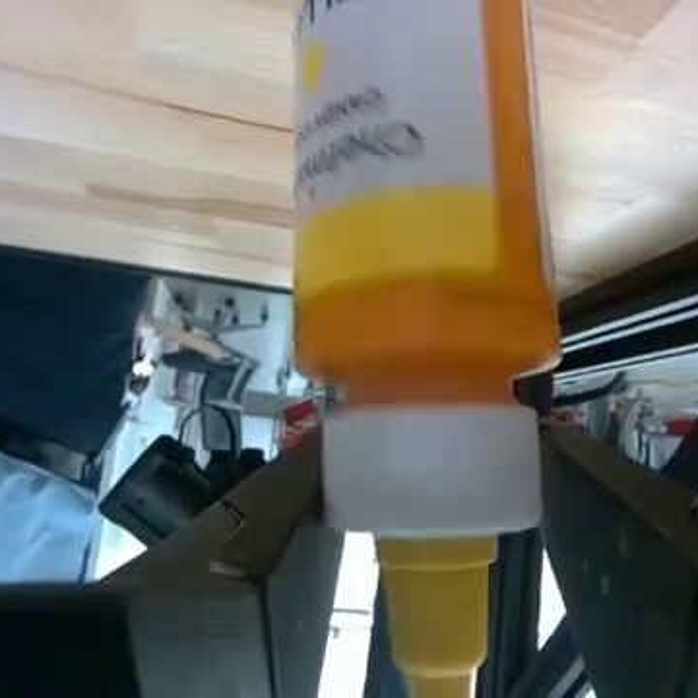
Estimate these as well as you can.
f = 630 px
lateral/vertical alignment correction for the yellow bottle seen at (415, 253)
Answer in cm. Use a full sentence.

To line the gripper up with the yellow bottle seen at (415, 253), it should move 1 cm left and 4 cm up.

